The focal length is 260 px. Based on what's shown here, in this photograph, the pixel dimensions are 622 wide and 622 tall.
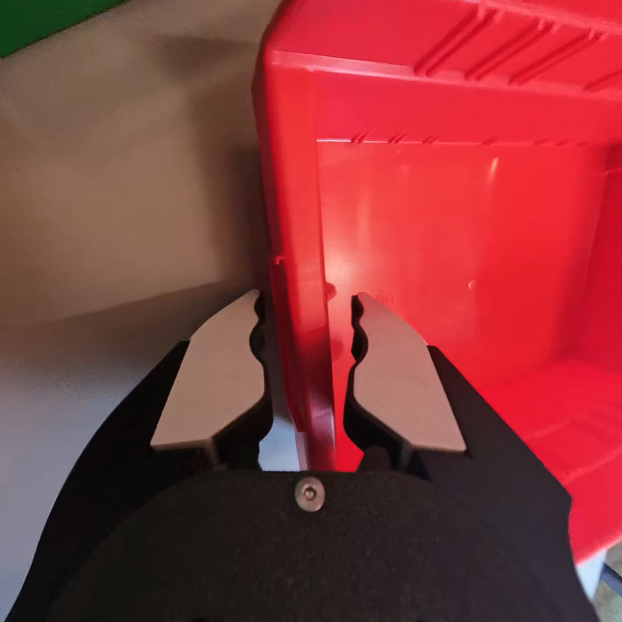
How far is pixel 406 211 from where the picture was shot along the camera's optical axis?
161 mm

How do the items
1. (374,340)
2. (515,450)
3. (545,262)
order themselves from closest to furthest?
(515,450) → (374,340) → (545,262)

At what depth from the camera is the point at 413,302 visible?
17.9 cm

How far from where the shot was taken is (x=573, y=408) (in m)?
0.197

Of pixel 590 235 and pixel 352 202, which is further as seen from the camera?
pixel 590 235

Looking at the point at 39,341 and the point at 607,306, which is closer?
the point at 39,341

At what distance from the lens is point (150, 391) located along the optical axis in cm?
7.5

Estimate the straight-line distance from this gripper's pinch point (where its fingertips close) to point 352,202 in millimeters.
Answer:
58

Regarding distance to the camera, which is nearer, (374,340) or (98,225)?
(374,340)

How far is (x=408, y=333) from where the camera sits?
0.319 ft

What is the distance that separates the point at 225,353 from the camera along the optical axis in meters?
0.088

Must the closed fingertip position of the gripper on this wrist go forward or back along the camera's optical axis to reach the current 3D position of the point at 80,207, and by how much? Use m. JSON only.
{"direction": "back", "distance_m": 0.032}

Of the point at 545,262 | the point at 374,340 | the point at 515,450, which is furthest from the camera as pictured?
the point at 545,262

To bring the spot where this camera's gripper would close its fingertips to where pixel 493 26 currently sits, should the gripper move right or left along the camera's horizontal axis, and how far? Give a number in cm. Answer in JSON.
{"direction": "right", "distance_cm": 5.4}

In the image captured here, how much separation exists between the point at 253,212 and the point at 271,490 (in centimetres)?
12.3

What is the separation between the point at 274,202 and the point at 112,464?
3.41 inches

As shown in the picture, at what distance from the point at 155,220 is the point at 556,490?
0.753 feet

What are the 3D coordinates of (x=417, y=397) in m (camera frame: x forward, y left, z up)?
(0.073, -0.030, -0.024)

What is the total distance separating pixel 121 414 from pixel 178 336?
74 mm

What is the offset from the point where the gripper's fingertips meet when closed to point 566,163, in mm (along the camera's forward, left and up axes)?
(50, -191, 101)

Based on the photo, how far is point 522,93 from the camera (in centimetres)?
11.4

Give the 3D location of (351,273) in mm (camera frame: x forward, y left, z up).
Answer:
(159, -24, 23)

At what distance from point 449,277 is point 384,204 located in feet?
0.240

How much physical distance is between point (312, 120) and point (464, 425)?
0.330 ft

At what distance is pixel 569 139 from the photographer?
0.175 meters

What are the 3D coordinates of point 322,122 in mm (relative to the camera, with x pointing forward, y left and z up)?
(114, -5, 82)

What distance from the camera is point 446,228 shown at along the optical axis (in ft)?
0.569
